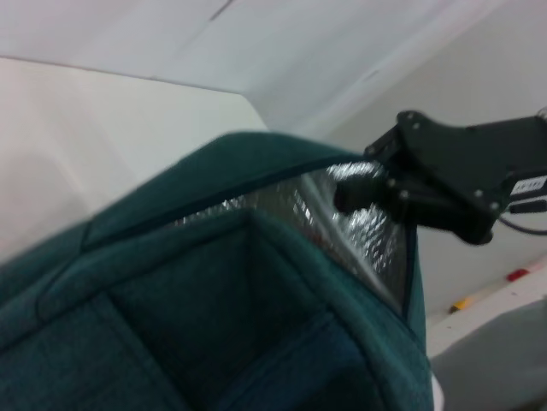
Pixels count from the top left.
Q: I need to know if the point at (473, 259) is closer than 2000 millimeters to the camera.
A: Yes
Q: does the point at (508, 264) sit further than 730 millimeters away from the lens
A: Yes
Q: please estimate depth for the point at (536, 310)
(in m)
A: 0.934 meters
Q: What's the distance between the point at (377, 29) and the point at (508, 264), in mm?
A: 888 millimeters
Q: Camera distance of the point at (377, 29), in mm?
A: 892 millimeters
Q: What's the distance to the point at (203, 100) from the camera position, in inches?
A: 27.2 inches
